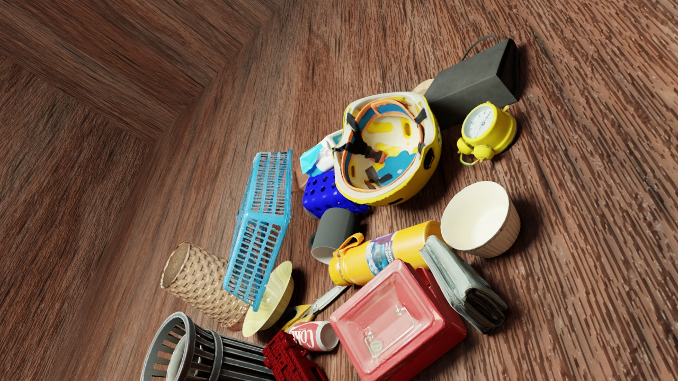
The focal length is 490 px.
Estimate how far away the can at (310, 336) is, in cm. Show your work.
Edges: (293, 337), (336, 335)
Real size ≈ 8.1 cm
Size in the image = √((336 - 293)² + (337 - 335)²) = 43 px
Depth = focal length × real size / size in the image = 490 × 8.1 / 43 = 92.3 cm
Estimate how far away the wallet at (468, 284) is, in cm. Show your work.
Edges: (422, 247), (500, 325)
Real size ≈ 15.5 cm
Size in the image = √((500 - 422)² + (325 - 247)²) = 110 px
Depth = focal length × real size / size in the image = 490 × 15.5 / 110 = 69.0 cm
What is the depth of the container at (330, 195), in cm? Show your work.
Edges: (302, 205), (368, 206)
Real size ≈ 13.8 cm
Size in the image = √((368 - 302)² + (206 - 205)²) = 66 px
Depth = focal length × real size / size in the image = 490 × 13.8 / 66 = 102.5 cm
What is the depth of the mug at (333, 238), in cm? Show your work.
Edges: (345, 209), (319, 261)
Real size ≈ 12.0 cm
Size in the image = √((345 - 319)² + (261 - 209)²) = 58 px
Depth = focal length × real size / size in the image = 490 × 12.0 / 58 = 101.4 cm
